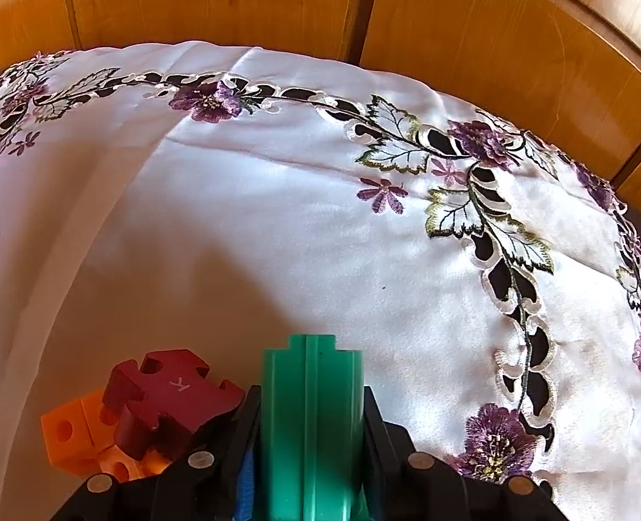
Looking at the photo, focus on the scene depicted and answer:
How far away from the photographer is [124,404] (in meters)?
0.086

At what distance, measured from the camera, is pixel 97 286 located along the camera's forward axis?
0.421 feet

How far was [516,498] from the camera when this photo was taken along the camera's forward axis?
0.054 meters

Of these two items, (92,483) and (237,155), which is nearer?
(92,483)

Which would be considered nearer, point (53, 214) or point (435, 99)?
point (53, 214)

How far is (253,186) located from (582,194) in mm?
289

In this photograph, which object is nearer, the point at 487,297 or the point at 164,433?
the point at 164,433

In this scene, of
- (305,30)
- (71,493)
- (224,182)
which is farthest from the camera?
(305,30)

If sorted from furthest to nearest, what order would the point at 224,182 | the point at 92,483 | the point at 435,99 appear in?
1. the point at 435,99
2. the point at 224,182
3. the point at 92,483

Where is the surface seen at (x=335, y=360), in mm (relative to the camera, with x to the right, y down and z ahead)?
(4, 25, 84)

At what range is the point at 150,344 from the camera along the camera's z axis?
12.1cm

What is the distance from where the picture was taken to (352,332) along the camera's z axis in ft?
0.461

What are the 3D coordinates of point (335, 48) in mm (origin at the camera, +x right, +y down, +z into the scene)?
(18, -237, 325)

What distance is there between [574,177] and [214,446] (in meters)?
0.357

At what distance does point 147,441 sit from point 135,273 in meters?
0.081

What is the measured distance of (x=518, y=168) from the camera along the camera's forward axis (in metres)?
0.236

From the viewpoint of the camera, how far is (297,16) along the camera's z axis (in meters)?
0.298

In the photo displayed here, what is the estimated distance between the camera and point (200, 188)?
0.168m

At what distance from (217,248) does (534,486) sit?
14.9 centimetres

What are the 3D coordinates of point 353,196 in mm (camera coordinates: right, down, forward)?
(18, -35, 184)

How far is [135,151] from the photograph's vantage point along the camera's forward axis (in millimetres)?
178

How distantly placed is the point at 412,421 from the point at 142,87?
0.293 m

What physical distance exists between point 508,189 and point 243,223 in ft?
0.605
